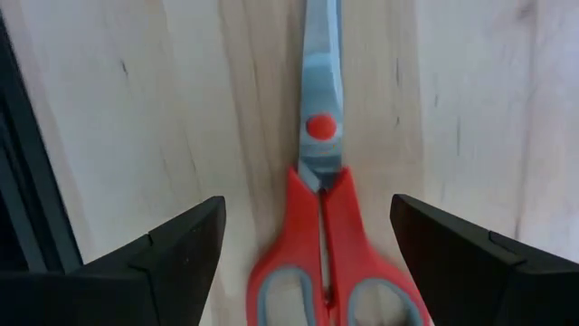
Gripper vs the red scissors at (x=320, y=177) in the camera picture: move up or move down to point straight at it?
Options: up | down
up
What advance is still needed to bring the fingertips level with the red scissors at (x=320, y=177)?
0.5 centimetres
